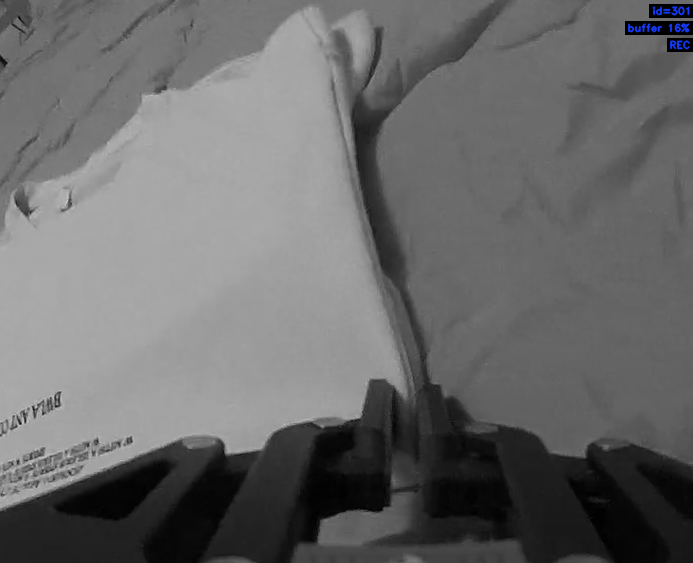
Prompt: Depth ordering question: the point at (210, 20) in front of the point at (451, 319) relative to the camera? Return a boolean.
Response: false

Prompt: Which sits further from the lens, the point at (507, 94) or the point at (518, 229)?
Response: the point at (507, 94)

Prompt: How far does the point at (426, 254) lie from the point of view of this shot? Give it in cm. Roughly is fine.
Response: 21 cm

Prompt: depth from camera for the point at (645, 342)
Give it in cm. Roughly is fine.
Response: 15 cm

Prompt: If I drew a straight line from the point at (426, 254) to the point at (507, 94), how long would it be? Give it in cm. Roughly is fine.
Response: 8 cm

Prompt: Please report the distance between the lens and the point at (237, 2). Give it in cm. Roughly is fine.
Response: 61 cm

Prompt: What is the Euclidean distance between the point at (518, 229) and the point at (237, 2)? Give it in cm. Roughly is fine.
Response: 54 cm

